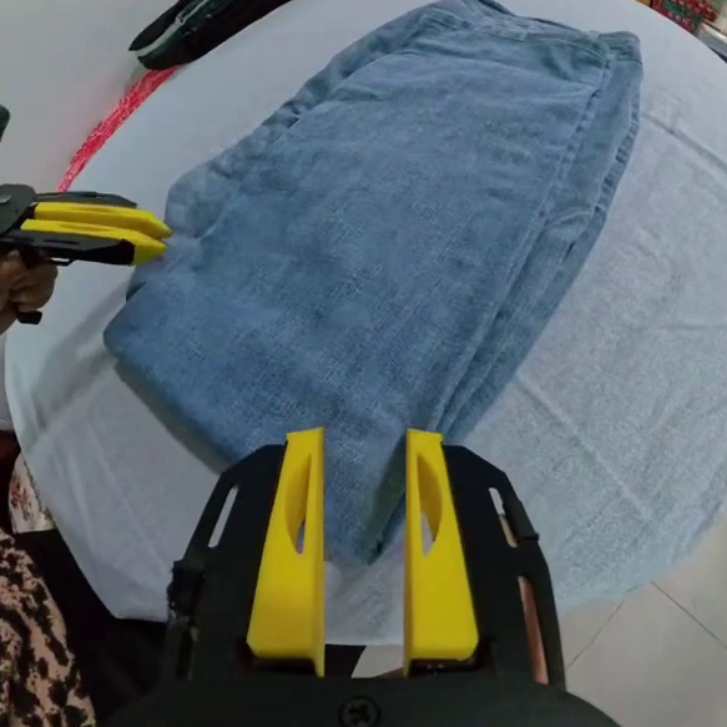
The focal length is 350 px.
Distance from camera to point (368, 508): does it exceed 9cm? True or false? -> true
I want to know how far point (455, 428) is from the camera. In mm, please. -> 187mm
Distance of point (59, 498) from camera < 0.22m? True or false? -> false
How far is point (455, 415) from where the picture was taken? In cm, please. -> 18.6cm
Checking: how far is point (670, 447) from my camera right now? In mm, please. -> 161mm
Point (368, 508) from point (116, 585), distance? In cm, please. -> 29.7cm
